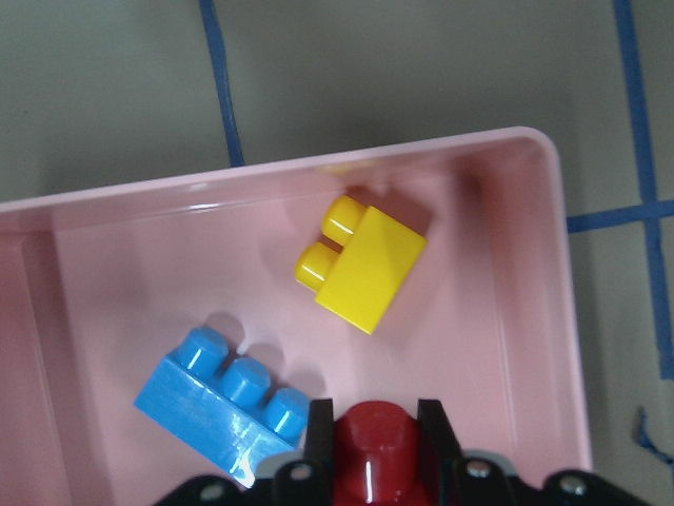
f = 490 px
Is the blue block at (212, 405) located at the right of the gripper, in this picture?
no

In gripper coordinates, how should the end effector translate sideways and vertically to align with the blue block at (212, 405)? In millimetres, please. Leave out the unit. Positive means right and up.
(-86, -45)

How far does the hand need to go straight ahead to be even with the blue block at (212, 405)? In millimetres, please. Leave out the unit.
122

